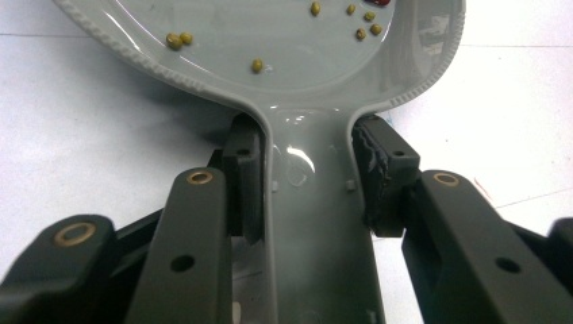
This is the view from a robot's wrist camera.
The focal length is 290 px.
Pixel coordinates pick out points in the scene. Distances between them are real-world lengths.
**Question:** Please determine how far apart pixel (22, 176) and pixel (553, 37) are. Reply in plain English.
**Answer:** Roughly 29.7 centimetres.

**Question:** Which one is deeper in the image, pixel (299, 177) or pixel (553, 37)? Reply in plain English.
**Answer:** Pixel (553, 37) is farther.

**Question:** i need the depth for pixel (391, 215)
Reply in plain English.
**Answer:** Roughly 7.9 centimetres from the viewpoint.

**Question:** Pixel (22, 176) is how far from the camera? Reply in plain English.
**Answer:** Roughly 8.7 centimetres from the viewpoint.

